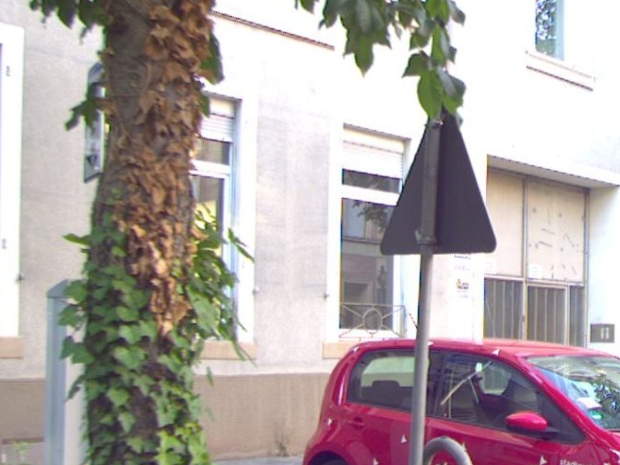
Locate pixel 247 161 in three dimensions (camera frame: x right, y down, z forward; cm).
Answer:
(-61, -70, 1026)

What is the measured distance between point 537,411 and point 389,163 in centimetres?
669

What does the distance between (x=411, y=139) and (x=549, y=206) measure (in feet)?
11.3

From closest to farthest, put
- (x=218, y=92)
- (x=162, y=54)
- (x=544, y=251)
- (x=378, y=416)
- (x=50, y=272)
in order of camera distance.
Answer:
1. (x=162, y=54)
2. (x=218, y=92)
3. (x=378, y=416)
4. (x=50, y=272)
5. (x=544, y=251)

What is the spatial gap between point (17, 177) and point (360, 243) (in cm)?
583

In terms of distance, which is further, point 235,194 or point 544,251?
point 544,251

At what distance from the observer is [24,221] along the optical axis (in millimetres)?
8890

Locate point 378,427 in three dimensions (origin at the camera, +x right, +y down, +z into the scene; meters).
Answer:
(0.47, 1.28, 6.34)

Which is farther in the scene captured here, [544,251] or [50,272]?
[544,251]

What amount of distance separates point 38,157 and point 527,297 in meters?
7.48

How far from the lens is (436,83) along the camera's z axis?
296 cm

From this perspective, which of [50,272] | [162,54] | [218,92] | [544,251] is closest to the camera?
[162,54]

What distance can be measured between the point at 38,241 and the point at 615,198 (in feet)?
29.7

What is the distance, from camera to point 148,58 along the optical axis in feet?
10.1

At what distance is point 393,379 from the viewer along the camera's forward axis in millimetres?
6521

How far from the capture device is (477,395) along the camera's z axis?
20.8 ft

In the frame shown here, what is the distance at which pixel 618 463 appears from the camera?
4.86 m

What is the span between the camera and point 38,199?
8.96 m

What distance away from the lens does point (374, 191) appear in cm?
1150

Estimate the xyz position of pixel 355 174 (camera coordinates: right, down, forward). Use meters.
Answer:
(0.70, -0.81, 13.89)

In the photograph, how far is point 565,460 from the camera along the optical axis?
16.8ft

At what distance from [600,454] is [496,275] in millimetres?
8458

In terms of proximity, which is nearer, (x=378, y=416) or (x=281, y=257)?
(x=378, y=416)
